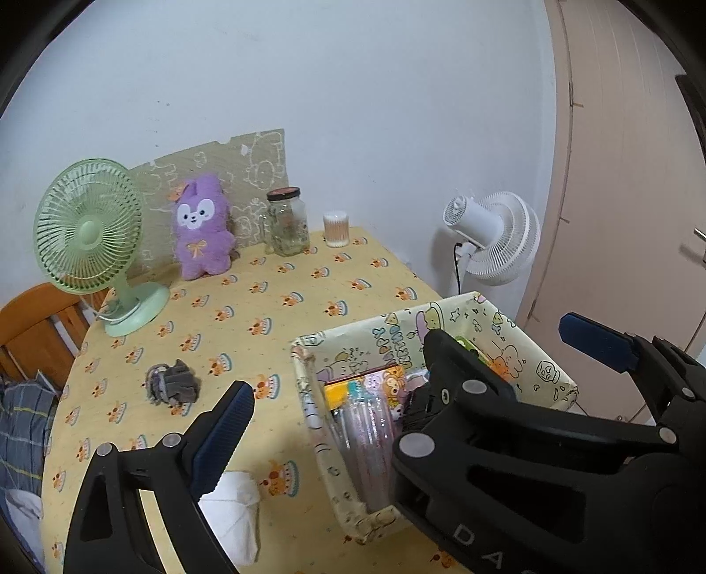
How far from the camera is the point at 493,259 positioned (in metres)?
0.67

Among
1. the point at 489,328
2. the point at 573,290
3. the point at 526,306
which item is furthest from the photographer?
the point at 526,306

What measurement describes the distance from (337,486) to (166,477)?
0.10 metres

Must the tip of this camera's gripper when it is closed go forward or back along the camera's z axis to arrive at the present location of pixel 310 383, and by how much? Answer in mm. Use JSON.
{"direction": "forward", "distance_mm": 61}

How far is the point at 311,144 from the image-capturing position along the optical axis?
556mm

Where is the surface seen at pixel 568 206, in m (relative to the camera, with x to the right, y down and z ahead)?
(0.868, -0.416, 0.803)

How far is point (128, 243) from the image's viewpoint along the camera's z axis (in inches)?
12.64

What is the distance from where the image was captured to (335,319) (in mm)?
394

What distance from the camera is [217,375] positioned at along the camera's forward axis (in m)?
0.31

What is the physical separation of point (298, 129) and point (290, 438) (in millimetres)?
616

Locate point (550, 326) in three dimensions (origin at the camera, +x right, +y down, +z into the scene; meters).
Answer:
(0.940, 0.085, 1.067)

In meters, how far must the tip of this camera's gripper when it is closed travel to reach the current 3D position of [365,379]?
0.11

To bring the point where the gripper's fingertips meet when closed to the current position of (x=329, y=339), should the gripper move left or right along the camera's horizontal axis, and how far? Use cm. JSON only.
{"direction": "left", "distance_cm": 2.2}

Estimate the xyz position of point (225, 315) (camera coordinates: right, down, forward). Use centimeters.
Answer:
(-21.4, 1.1, 41.0)

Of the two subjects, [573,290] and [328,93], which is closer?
[328,93]

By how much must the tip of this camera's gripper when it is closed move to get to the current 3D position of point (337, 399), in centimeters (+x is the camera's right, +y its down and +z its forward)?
(-1.6, 4.4, 9.6)

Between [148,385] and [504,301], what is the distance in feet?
4.50

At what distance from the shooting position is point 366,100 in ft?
1.74

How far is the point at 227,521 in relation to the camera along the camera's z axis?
0.15 meters

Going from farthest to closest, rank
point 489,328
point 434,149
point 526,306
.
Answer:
1. point 526,306
2. point 434,149
3. point 489,328

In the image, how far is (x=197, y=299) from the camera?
455 mm

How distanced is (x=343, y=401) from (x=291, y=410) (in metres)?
0.08

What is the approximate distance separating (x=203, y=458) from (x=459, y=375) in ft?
0.30

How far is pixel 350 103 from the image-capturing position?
1.717 feet

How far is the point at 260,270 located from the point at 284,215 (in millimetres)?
124

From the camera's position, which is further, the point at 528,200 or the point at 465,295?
the point at 528,200

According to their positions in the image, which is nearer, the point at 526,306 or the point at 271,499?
the point at 271,499
